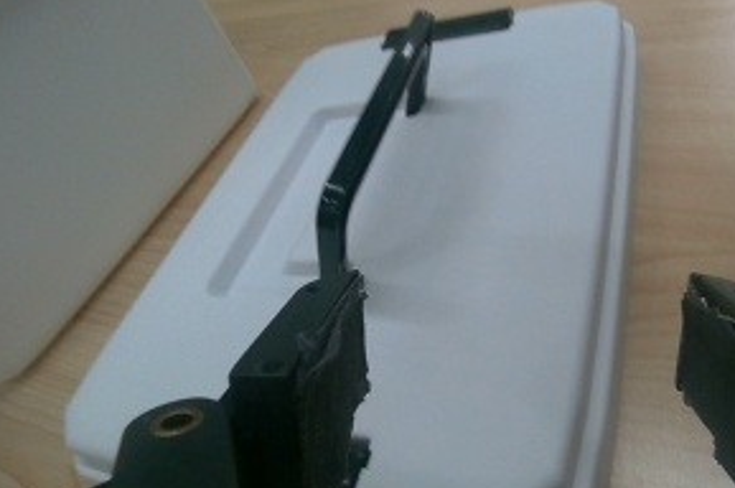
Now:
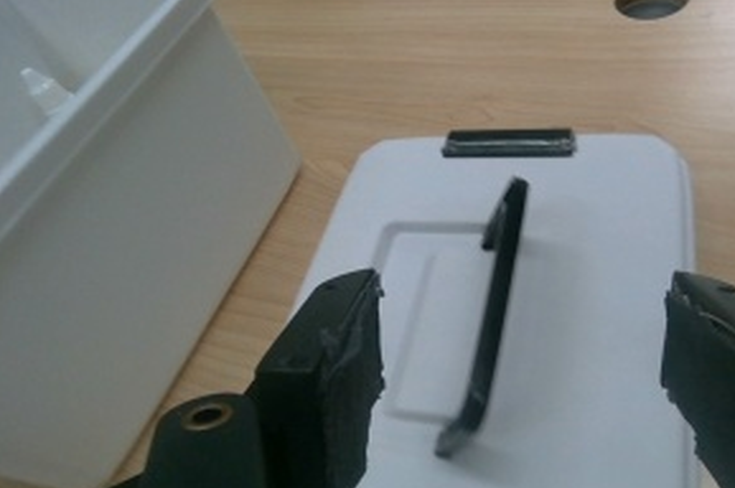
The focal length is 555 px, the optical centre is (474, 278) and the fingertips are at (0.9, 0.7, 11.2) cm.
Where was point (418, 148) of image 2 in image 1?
[357, 48]
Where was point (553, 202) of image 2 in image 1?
[483, 66]
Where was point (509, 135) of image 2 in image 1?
[449, 24]
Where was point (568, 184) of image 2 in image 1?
[501, 52]
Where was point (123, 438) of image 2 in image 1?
[36, 335]
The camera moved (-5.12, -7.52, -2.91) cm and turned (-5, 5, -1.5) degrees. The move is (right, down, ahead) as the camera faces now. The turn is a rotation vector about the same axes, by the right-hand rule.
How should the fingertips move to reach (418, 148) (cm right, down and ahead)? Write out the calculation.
Match in image 1: (357, 48)
Lens distortion: small
With the camera's turn undone = (357, 48) rotated by (5, -5, 1.5) degrees = (306, -21)
Shift in y = -21 - 148 = -169 px
Pixels from centre = -21 - 278 = -299 px
Depth = (focal length · move down - pixels from centre · move ahead) / shift = (555 · (-7.52) - (-299) · (-2.91)) / (-169) = (-4173.6 - 870.09) / (-169) = -5043.69 / (-169) = 29.8 cm
Right of the camera = (x - centre x) · depth / focal length = (418 - 474) · 29.8 / 555 = -3.0 cm
Down from the camera = (y - centre y) · depth / focal length = (148 - 278) · 29.8 / 555 = -7.0 cm
From the fingertips = (right, down, depth) - fingertips = (-3.0, -7.0, 29.8) - (0.9, 0.7, 11.2) = (-3.9, -7.7, 18.6) cm
Is that point where the fingertips would close? no
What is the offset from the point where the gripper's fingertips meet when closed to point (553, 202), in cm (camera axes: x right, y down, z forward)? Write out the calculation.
Match in image 1: (483, 66)
Lens distortion: small
With the camera's turn undone = (483, 66) rotated by (5, -5, 1.5) degrees = (440, 8)
Shift in y = 8 - 202 = -194 px
Pixels from centre = 8 - 278 = -270 px
Depth = (focal length · move down - pixels from centre · move ahead) / shift = (555 · (-7.52) - (-270) · (-2.91)) / (-194) = (-4173.6 - 785.7) / (-194) = -4959.3 / (-194) = 25.6 cm
Right of the camera = (x - centre x) · depth / focal length = (553 - 474) · 25.6 / 555 = 3.6 cm
Down from the camera = (y - centre y) · depth / focal length = (202 - 278) · 25.6 / 555 = -3.5 cm
From the fingertips = (right, down, depth) - fingertips = (3.6, -3.5, 25.6) - (0.9, 0.7, 11.2) = (2.7, -4.2, 14.4) cm
Is that point where the fingertips would close? no
